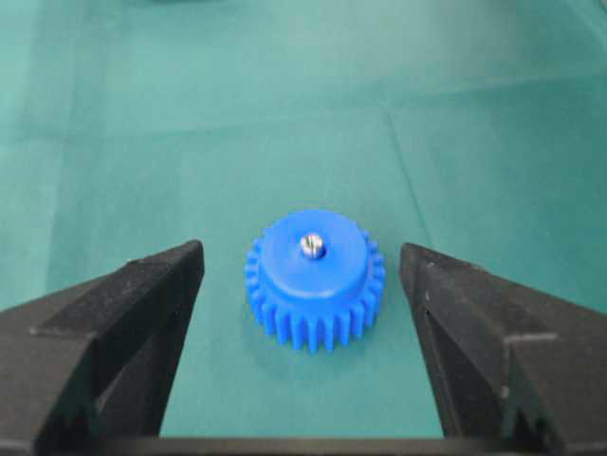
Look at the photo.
the gear at 314,278 depth (from camera) (centimeters): 32.5
the spot at 58,281 depth value (centimeters): 38.1
lens-to-pin at 314,246 distance (centimeters): 33.1
less depth (the spot at 602,85 vs the spot at 540,281): spot at 540,281
camera-to-spot at 150,146 distance (centimeters): 45.0
the spot at 147,105 z-depth (centimeters): 47.7
the spot at 37,307 observed depth (centimeters): 10.6
